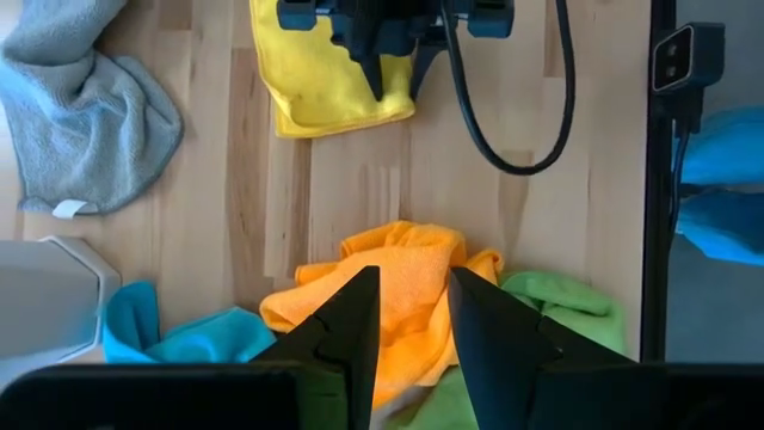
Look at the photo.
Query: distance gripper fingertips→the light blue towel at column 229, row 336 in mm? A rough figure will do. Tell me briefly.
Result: Close to 306 millimeters.
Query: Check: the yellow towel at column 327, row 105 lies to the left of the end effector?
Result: yes
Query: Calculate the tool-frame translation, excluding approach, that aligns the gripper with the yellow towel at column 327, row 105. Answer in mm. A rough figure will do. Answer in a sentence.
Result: It's 65 millimeters to the left and 31 millimeters up in the gripper's frame.
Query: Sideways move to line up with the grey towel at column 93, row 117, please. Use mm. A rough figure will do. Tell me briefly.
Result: Roughly 298 millimeters to the left.
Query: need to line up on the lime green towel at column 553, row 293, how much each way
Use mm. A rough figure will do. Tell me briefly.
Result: You'd go 135 millimeters to the right and 120 millimeters down.
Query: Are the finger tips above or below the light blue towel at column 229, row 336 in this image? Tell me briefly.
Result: The finger tips appear above the light blue towel at column 229, row 336 in the image.
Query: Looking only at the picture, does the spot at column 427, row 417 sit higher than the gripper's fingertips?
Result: No.
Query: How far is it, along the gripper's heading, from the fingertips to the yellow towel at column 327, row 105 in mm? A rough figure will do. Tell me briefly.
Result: The yellow towel at column 327, row 105: 283 millimeters.
